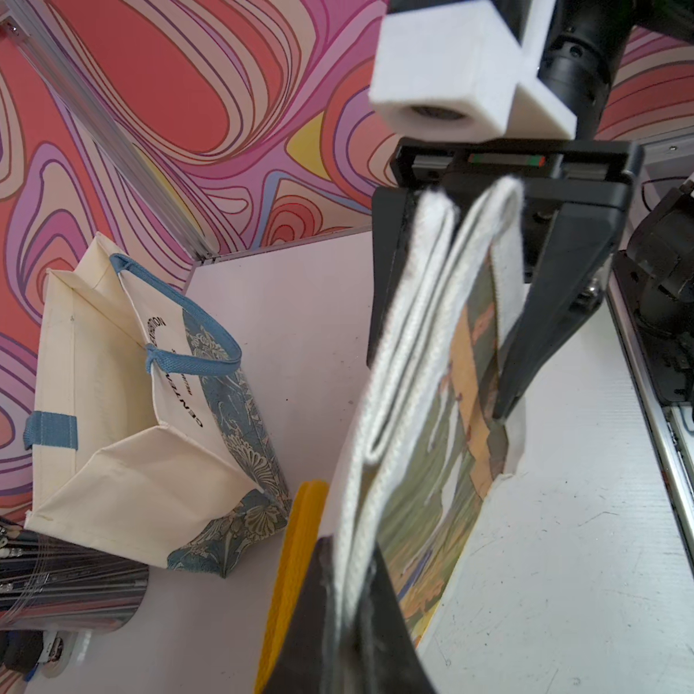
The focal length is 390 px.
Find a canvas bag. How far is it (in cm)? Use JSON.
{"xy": [157, 475], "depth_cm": 32.2}
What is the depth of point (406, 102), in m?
0.106
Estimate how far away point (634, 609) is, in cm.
32.7
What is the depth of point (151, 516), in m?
0.342
